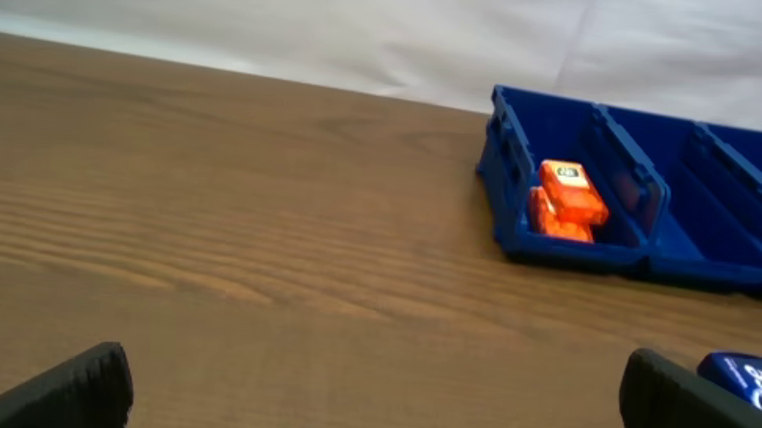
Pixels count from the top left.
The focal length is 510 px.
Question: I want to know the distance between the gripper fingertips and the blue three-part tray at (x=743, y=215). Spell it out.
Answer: Seventeen inches.

